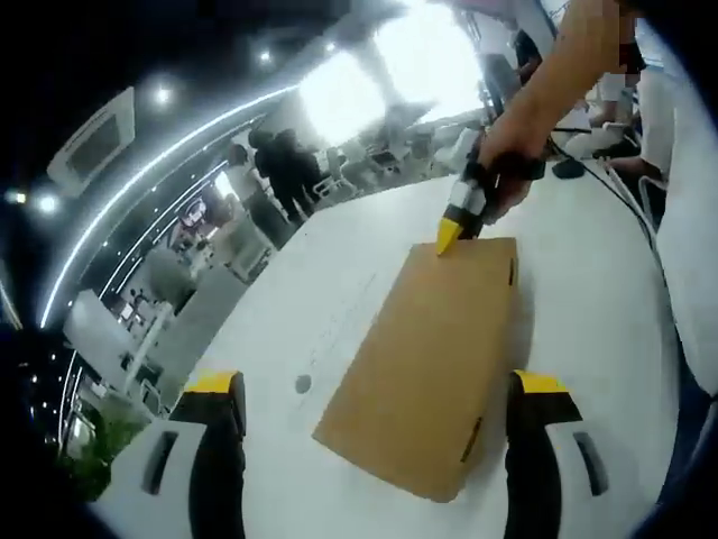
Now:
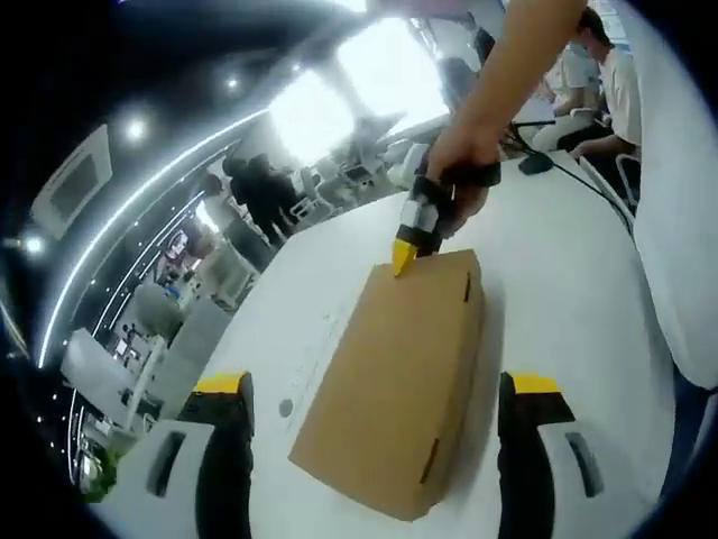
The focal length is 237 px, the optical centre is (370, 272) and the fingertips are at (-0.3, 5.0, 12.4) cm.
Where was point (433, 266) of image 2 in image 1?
[474, 250]
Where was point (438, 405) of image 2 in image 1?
[480, 384]
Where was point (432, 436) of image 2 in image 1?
[474, 415]
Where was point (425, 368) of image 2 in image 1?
[468, 347]
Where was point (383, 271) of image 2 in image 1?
[423, 249]
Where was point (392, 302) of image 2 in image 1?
[433, 281]
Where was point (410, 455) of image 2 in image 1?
[449, 434]
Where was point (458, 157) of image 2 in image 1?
[507, 148]
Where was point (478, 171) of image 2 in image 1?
[527, 163]
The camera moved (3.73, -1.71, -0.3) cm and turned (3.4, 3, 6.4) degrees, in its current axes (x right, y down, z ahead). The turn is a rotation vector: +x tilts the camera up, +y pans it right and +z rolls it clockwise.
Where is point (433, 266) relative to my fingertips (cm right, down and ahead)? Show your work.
Same point in image 1: (474, 250)
Lens distortion: too large to triangulate
Depth by eye ~ 28.8 cm
Right of the camera ~ 7.8 cm
Down from the camera ~ -0.8 cm
Offset = (right, down, depth) - fingertips = (7.8, -0.8, 28.8) - (-0.3, 5.0, 12.4) = (8.1, -5.8, 16.4) cm
Between the fingers? no
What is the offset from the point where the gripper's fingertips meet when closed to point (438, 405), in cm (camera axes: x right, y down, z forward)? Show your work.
Same point in image 1: (480, 384)
Lens distortion: too large to triangulate
Depth by eye ~ 17.0 cm
Right of the camera ~ 5.6 cm
Down from the camera ~ 11.1 cm
Offset = (right, down, depth) - fingertips = (5.6, 11.1, 17.0) - (-0.3, 5.0, 12.4) = (5.9, 6.1, 4.6) cm
Between the fingers? no
